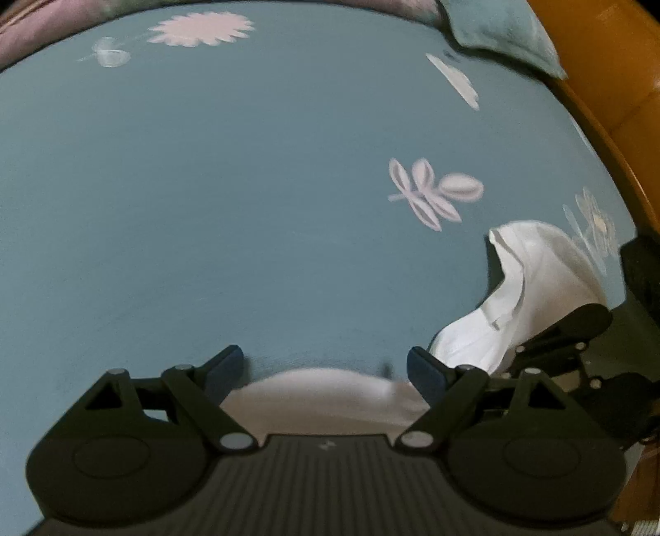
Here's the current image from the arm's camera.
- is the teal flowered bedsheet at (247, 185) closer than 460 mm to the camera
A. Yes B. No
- A.
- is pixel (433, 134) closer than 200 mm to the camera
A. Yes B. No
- B.
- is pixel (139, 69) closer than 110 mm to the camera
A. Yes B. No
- B.
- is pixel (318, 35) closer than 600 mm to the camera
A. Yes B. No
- A.
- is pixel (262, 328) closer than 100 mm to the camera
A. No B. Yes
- A.
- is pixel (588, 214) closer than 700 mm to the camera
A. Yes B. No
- A.
